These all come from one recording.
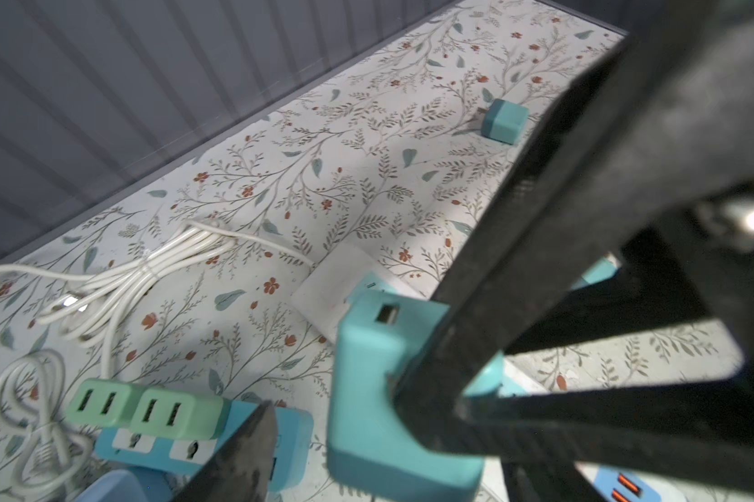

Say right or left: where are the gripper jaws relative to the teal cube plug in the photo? left
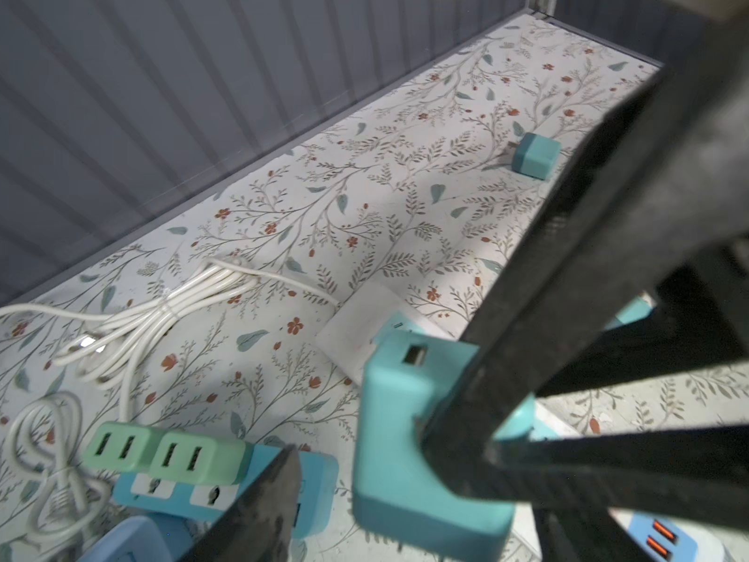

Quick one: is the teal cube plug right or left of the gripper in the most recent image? right
